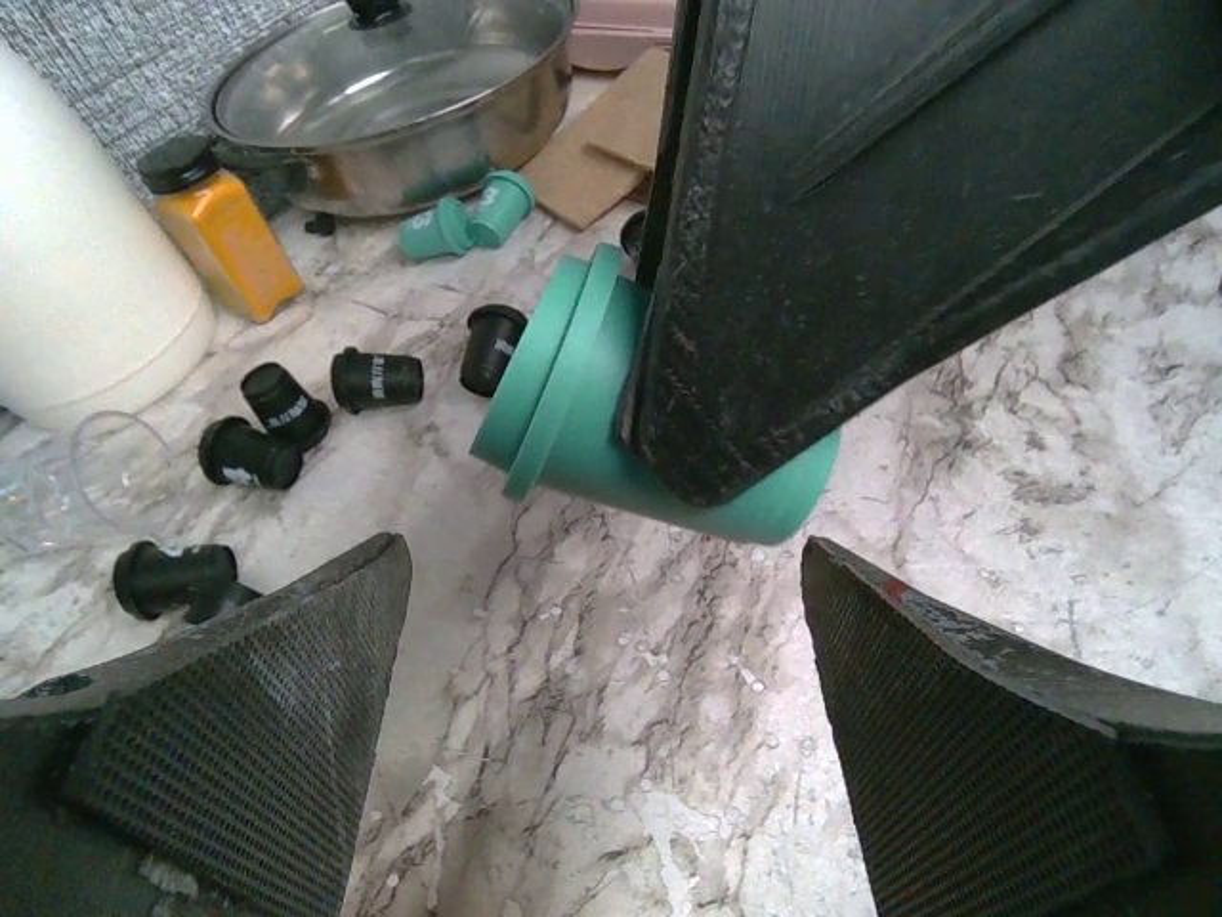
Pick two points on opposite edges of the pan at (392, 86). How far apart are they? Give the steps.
True size ≈ 25.5 cm
Edge pixels: (210, 108), (564, 108)
Size in pixels = 564 - 210 = 354 px
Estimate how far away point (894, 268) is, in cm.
7.6
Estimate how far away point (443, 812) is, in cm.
26.9
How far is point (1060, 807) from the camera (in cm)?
6.3
